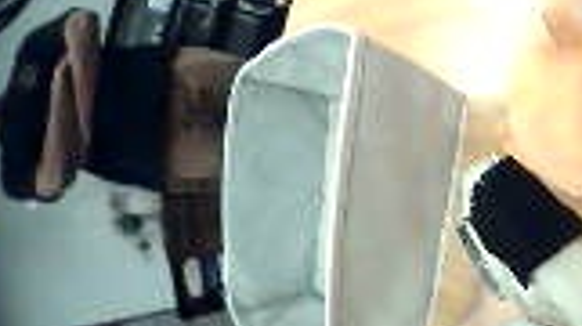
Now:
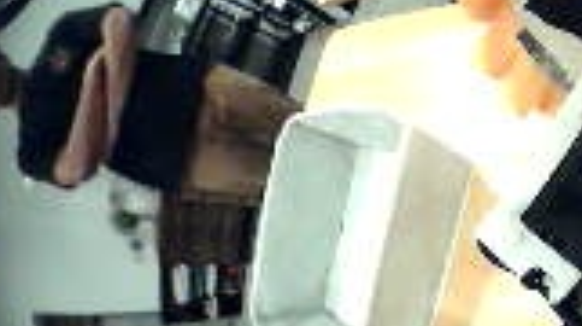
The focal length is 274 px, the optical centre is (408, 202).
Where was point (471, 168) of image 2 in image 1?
[463, 100]
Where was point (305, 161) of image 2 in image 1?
[265, 121]
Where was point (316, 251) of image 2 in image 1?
[294, 226]
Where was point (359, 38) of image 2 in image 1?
out of view
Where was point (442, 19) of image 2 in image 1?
out of view
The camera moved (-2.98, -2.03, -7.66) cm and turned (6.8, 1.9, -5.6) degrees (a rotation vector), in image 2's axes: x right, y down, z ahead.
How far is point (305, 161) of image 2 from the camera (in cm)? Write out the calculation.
Match in image 1: (265, 121)
Lens distortion: too large to triangulate
Estimated depth: about 40.5 cm
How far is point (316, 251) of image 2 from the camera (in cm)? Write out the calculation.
Match in image 1: (294, 226)
Lens distortion: too large to triangulate
Estimated depth: about 45.7 cm
